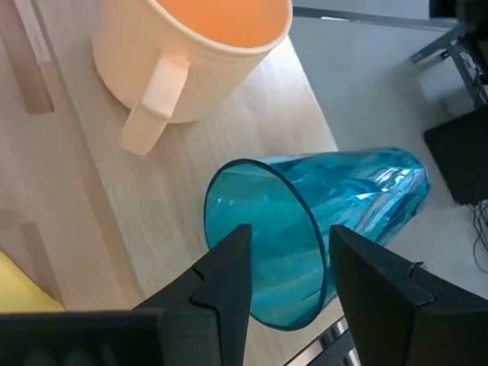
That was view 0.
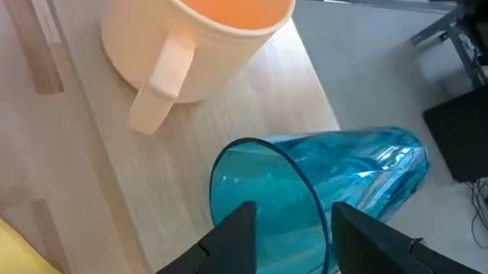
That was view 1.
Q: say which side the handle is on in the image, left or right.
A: left
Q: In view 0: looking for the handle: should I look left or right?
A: left
